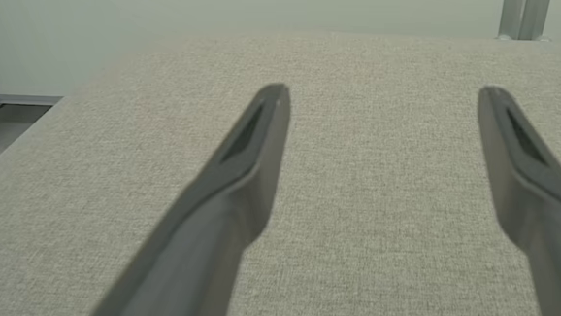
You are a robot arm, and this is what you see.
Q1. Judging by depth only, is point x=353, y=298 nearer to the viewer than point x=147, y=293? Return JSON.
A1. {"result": false}

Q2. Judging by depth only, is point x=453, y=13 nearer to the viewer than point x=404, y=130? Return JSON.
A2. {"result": false}

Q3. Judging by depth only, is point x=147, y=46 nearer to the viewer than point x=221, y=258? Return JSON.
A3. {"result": false}

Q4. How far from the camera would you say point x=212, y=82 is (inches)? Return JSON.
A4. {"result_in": 16.5}

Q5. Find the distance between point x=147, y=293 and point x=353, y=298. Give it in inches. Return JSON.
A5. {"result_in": 7.4}

